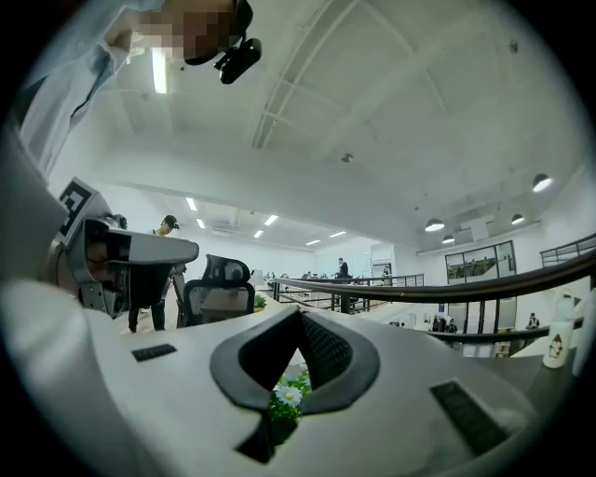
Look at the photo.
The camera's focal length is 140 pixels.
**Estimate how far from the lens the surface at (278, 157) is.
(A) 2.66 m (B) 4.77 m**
A

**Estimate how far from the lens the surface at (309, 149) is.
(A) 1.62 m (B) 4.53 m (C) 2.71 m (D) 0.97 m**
C

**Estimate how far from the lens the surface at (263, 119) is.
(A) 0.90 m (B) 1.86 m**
B

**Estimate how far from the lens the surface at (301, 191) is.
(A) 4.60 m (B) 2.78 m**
B

